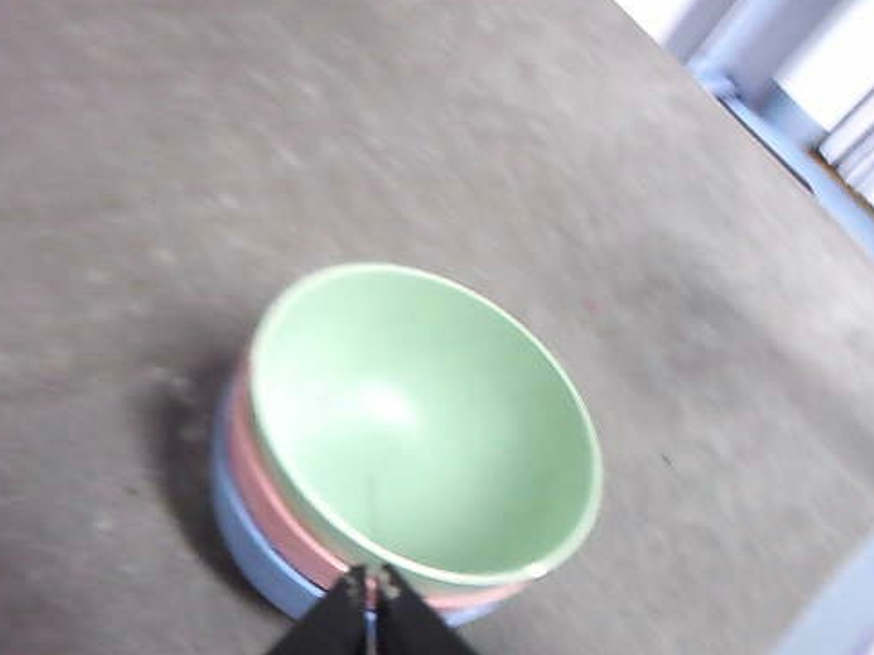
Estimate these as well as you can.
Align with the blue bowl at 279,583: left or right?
Left

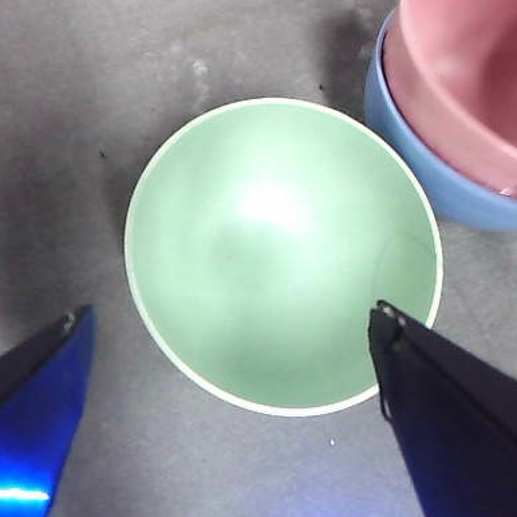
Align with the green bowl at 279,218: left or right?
Right

